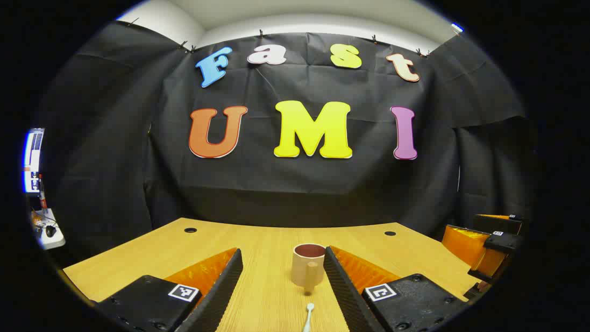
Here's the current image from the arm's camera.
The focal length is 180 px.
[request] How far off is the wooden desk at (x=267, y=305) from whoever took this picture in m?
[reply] 0.208 m.
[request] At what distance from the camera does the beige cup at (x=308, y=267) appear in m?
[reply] 0.252 m.
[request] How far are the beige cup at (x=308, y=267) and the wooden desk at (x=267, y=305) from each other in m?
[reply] 0.118 m.
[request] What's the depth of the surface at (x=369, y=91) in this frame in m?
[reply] 0.748 m.
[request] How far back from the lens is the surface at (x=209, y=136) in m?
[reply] 0.716 m.
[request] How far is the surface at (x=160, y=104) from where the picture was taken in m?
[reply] 0.668 m.
